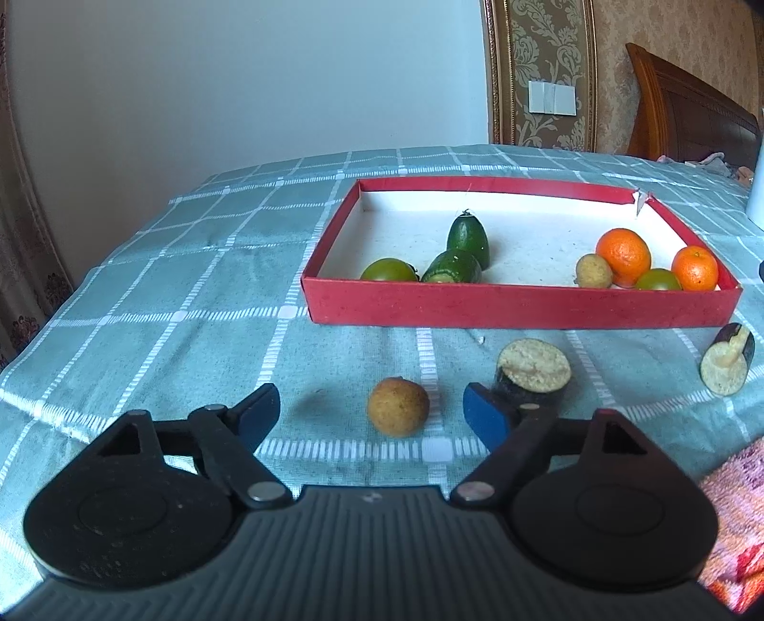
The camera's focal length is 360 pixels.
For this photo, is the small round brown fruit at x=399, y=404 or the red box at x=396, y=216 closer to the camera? The small round brown fruit
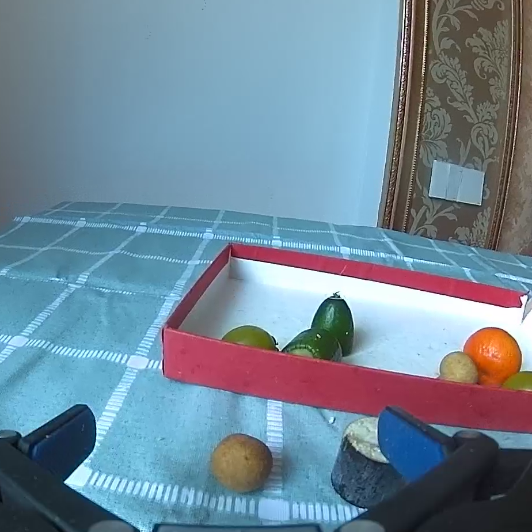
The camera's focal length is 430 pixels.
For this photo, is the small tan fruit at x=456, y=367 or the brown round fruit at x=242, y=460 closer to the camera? The brown round fruit
